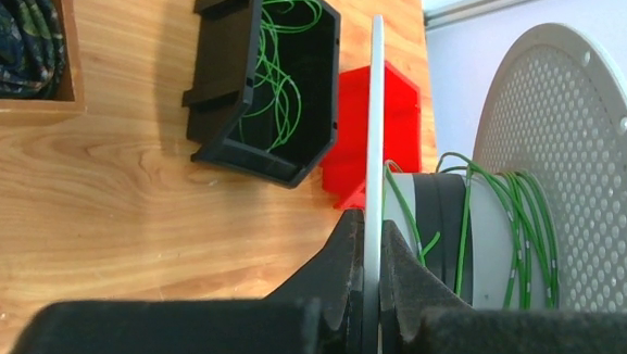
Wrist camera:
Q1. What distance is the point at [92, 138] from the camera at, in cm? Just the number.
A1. 35.0

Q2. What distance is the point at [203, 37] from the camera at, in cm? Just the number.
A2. 42.9

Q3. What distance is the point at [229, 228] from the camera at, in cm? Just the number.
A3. 44.0

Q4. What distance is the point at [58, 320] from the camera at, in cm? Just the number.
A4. 3.6

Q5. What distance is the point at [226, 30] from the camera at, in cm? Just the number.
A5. 40.4

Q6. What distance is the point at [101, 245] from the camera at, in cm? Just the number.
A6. 34.7

